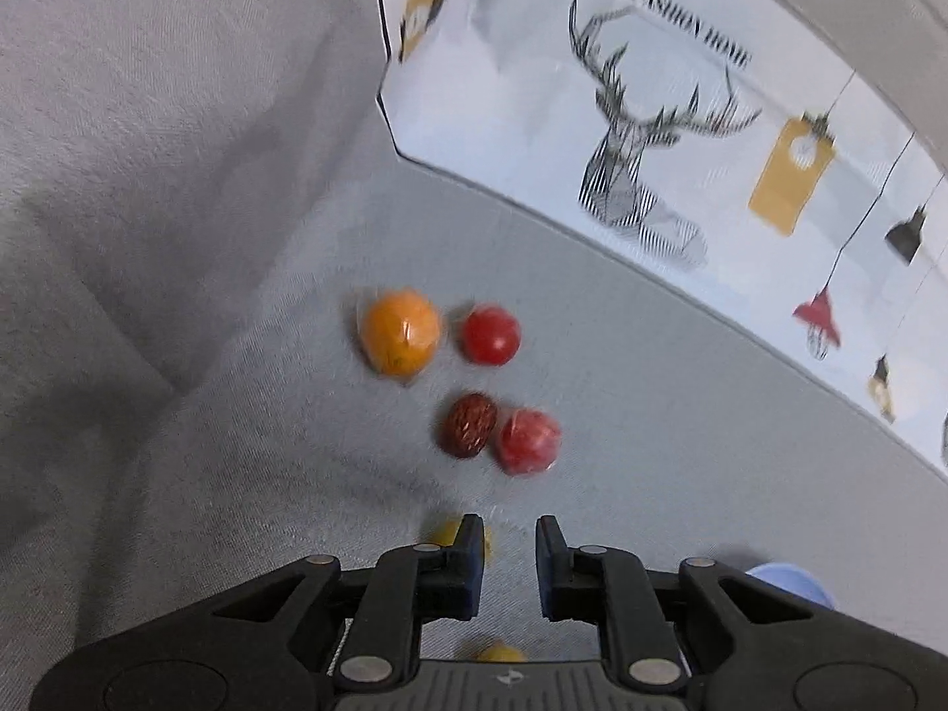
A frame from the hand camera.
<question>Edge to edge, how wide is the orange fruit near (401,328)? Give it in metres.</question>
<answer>approx. 0.037 m</answer>
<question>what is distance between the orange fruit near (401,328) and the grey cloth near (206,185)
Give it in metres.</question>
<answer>approx. 0.105 m</answer>
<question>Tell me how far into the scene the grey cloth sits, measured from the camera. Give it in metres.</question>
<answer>approx. 0.131 m</answer>
